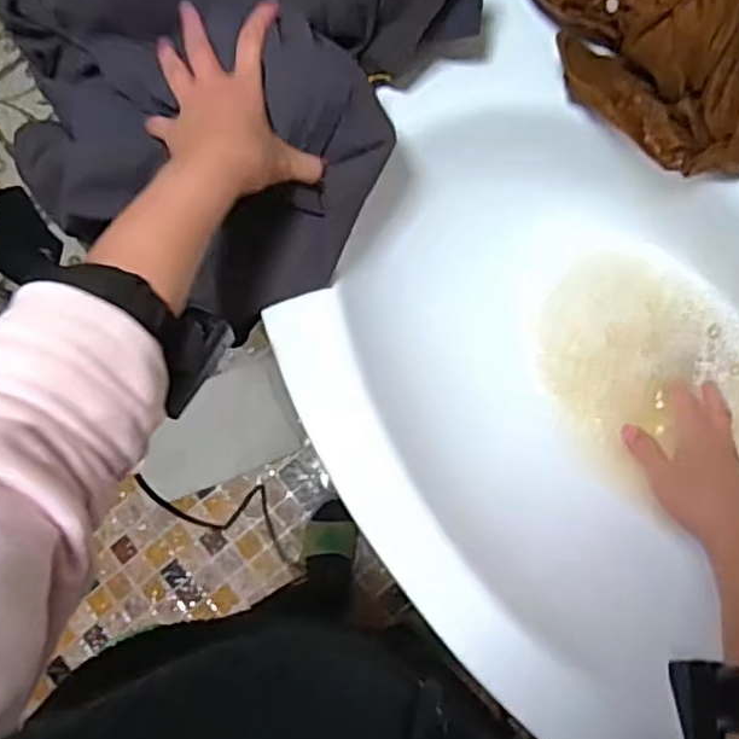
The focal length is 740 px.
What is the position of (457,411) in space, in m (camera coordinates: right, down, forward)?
(0.075, 0.039, 0.669)

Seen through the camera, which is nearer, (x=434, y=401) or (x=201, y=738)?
(x=201, y=738)

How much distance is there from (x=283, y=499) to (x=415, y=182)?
94.8 centimetres

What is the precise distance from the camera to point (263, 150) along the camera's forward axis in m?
0.498

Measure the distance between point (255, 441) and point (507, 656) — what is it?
1009mm

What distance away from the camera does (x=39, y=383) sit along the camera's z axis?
13.68 inches

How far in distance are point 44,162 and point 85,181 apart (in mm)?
68

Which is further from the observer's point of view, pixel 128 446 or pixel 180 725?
pixel 128 446

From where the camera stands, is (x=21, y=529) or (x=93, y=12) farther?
(x=93, y=12)

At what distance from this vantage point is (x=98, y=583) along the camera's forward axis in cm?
145.3

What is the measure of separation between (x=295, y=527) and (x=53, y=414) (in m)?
1.165

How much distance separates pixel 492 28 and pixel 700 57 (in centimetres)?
16.7

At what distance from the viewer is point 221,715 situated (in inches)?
10.40

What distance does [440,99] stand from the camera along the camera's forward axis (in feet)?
2.063

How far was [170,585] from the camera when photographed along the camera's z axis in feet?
4.833

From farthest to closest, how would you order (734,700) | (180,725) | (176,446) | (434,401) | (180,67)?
(176,446) > (434,401) > (180,67) > (734,700) > (180,725)

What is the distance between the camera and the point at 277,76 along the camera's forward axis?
526 mm

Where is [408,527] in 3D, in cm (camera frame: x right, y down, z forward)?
(2.8, 11.9, 55.5)

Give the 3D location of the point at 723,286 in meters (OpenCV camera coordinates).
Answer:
(0.333, -0.076, 0.746)

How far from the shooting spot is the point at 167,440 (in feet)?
4.645

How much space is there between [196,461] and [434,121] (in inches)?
38.99

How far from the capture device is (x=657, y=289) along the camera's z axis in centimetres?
71.5

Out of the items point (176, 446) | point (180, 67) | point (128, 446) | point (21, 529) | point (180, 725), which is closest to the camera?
point (180, 725)
